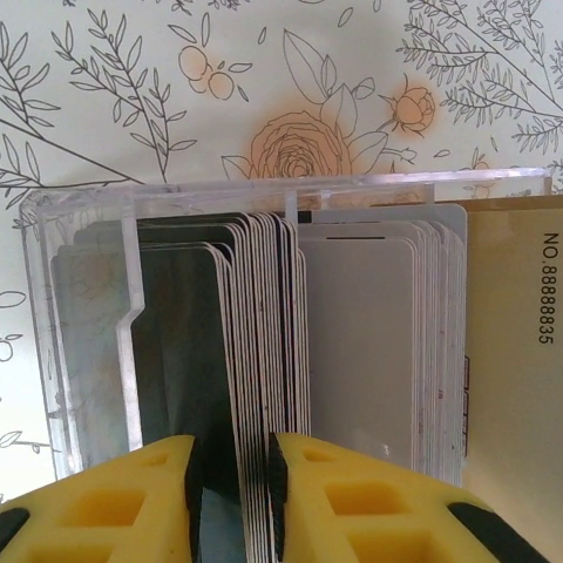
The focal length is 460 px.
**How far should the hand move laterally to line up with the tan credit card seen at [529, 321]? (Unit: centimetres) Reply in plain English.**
7.5 cm right, more or less.

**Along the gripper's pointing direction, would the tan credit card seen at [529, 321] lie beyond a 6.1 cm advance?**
No

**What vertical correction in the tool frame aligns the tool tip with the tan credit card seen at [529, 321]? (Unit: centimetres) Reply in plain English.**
Roughly 1.4 cm up.

